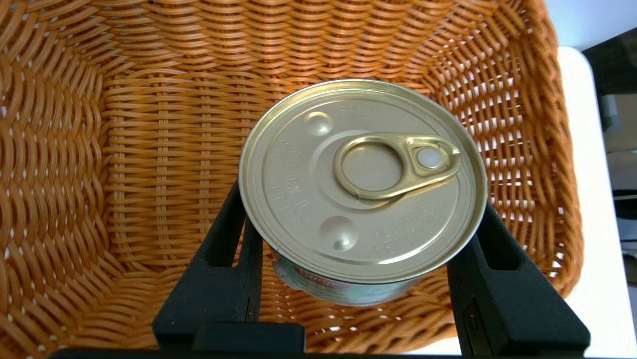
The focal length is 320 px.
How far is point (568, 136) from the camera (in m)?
0.180
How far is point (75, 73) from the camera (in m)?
0.170
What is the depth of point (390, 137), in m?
0.097
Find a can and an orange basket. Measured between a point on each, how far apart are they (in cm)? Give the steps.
Can: at (364, 175), depth ~ 9.4 cm
Orange basket: at (142, 80), depth ~ 19.3 cm
Offset across the image ~ 13.4 cm
Depth offset = 19.3 - 9.4 = 9.9 cm
Distance = sqrt(offset across the image**2 + depth offset**2) = sqrt(13.4**2 + 9.9**2) = 16.7 cm
